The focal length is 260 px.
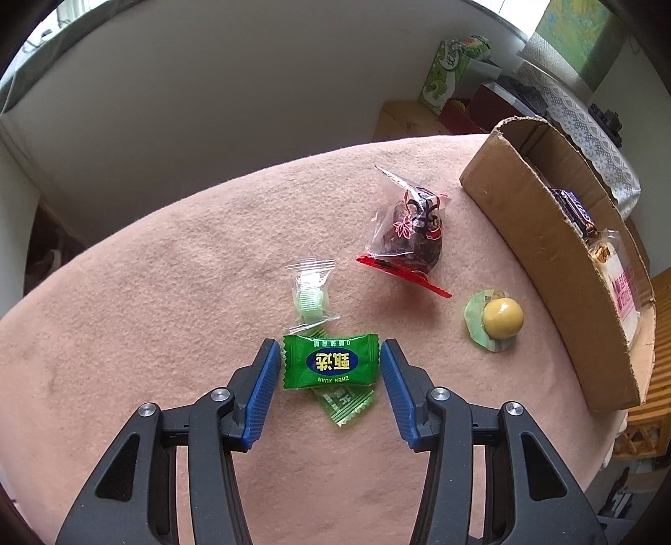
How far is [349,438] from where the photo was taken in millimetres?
112

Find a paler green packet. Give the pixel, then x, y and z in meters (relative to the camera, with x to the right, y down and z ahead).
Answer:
(345, 406), at (0.008, 0.063, 0.116)

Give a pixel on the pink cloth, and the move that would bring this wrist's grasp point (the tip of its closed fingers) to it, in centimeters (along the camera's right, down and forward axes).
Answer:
[189, 273], offset (-8.0, -3.8, 0.2)

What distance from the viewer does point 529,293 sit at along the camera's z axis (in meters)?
0.155

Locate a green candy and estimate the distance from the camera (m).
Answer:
(330, 362), 0.114 m

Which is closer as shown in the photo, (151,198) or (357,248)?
(357,248)

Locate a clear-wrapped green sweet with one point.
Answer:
[311, 296]

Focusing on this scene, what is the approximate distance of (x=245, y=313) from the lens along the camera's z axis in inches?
5.08

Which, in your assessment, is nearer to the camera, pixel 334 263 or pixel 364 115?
pixel 334 263

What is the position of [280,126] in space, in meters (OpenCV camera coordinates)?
(-0.129, -0.396, 0.582)

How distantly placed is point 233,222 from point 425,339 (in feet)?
0.432

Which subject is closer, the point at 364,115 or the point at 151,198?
the point at 151,198

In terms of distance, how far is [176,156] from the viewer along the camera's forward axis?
49.4 cm

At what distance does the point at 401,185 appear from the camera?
0.136 m

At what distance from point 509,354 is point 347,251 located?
129mm

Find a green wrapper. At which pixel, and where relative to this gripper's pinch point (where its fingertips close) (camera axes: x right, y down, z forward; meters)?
[476,320], offset (0.090, -0.009, 0.009)

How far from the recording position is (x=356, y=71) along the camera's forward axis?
503mm

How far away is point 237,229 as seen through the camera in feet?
0.477

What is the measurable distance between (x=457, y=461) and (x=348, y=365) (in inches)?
2.84

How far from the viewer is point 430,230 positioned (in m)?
0.123

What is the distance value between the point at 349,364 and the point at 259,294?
5.9 centimetres

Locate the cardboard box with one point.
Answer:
(537, 235)

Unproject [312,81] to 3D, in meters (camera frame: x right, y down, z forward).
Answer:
(-0.042, -0.476, 0.488)
